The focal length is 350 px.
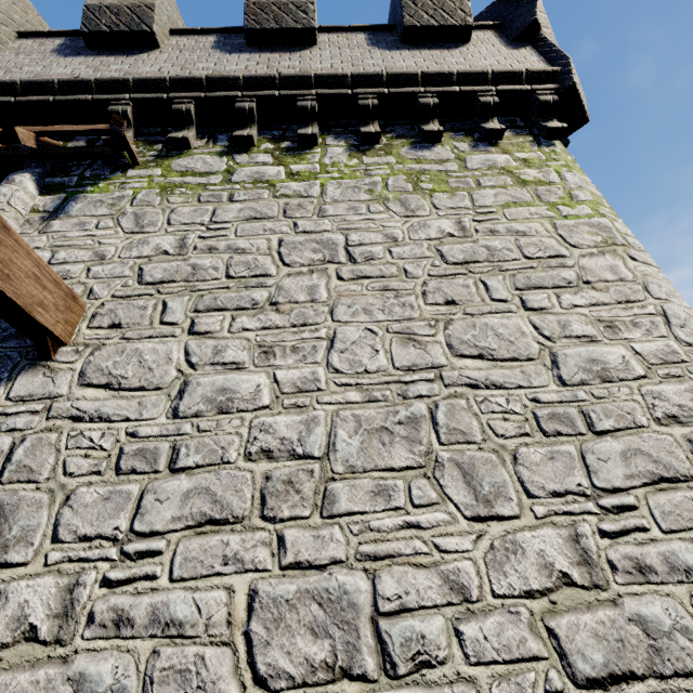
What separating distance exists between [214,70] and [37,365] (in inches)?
225

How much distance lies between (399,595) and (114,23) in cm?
985

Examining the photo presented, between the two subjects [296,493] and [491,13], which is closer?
[296,493]

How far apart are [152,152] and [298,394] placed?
195 inches

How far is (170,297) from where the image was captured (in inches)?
149

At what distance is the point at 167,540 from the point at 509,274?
414 centimetres

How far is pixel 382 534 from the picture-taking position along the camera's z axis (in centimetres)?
251

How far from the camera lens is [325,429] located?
295 centimetres

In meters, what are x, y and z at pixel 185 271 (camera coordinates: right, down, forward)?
(-1.85, -0.87, 4.00)

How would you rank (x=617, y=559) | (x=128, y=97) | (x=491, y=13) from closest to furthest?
(x=617, y=559) < (x=128, y=97) < (x=491, y=13)

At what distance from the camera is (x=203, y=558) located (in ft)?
7.98

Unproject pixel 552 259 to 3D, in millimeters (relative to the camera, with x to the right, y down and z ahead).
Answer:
(2446, -1034, 4109)

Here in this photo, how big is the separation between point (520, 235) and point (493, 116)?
2870 mm

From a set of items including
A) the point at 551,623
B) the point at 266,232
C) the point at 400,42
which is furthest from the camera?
the point at 400,42

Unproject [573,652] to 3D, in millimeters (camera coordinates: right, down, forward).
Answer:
(1412, 1904, 2156)

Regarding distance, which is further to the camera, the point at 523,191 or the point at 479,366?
the point at 523,191

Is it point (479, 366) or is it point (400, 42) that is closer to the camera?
point (479, 366)

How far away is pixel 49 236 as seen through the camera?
4.33 m

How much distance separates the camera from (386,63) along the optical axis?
623 cm

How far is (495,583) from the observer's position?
7.72 ft

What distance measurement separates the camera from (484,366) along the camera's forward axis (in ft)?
10.8

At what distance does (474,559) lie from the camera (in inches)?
95.7

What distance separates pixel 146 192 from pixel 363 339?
3886 millimetres
